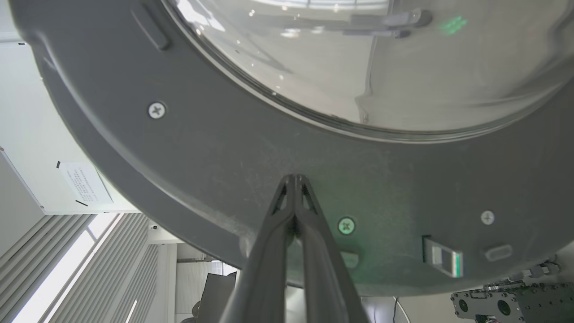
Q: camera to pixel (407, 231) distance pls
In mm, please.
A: 113 mm
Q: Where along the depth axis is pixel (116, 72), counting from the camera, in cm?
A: 10.9 cm
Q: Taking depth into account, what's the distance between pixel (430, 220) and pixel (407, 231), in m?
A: 0.015 m
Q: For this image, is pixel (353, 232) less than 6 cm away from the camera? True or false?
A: False
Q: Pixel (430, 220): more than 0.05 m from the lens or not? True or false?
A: True
